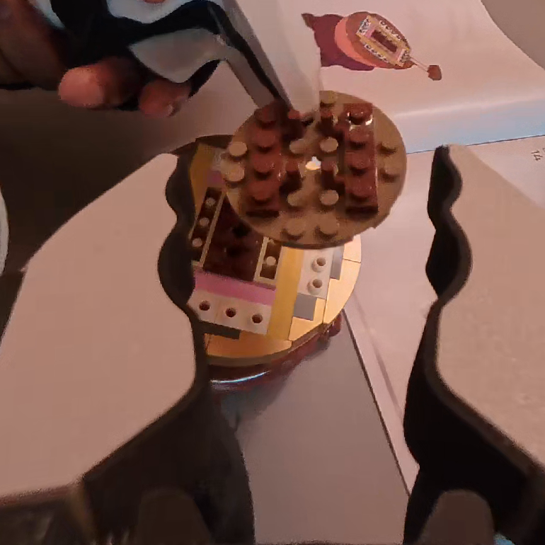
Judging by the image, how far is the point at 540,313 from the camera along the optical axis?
3.18 inches

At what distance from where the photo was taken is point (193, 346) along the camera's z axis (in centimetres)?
8.1

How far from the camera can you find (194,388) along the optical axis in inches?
2.97

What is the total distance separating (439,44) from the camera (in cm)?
34.3

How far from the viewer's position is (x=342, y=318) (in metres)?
0.252

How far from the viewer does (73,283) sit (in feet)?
0.300

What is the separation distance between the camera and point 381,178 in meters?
0.141

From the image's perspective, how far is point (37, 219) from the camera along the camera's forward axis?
252mm
